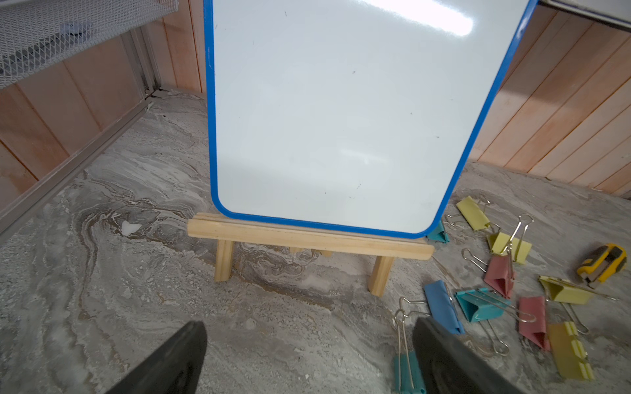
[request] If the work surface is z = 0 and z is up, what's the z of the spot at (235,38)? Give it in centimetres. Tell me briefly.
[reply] Its height is 19.5 centimeters.
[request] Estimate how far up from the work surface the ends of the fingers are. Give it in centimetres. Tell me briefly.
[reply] The drop is 14.4 centimeters.
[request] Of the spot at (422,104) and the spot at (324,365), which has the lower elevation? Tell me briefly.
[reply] The spot at (324,365) is lower.
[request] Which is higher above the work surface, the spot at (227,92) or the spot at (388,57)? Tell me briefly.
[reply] The spot at (388,57) is higher.
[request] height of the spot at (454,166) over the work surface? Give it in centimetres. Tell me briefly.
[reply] Its height is 14.7 centimeters.
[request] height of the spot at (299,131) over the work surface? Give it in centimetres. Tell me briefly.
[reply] Its height is 15.1 centimeters.
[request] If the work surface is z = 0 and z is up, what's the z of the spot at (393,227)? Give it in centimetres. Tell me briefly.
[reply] It's 8.9 centimeters up.
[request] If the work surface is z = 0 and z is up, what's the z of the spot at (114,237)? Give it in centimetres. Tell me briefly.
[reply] Its height is 0.0 centimeters.
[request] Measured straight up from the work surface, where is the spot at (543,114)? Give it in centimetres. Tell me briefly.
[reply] Its height is 10.5 centimeters.
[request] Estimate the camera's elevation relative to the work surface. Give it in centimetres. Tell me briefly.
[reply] The camera is at 24.8 centimeters.
